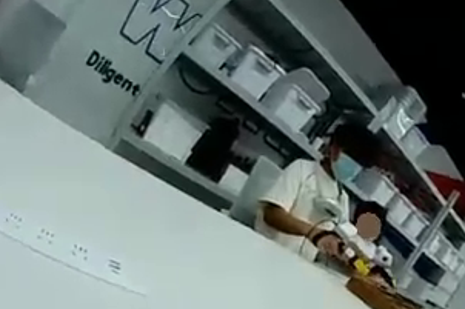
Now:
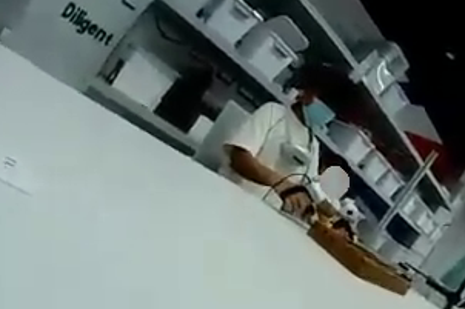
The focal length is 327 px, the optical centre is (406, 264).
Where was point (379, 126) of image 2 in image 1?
[401, 168]
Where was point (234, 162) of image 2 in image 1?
[268, 216]
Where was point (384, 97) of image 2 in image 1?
[404, 141]
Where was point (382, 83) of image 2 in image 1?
[403, 128]
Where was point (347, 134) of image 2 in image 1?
[371, 180]
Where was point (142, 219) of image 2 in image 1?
[232, 301]
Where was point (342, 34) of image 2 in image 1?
[361, 82]
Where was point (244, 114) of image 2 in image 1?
[275, 169]
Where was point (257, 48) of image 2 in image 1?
[282, 101]
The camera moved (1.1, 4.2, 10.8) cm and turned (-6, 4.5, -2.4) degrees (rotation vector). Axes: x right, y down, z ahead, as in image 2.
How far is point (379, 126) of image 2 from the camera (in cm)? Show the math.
Match in image 1: (401, 168)
Lens distortion: too large to triangulate
Depth: about 301.0 cm
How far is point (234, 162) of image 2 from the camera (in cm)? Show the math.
Match in image 1: (268, 216)
Lens distortion: too large to triangulate
Depth: about 101.6 cm
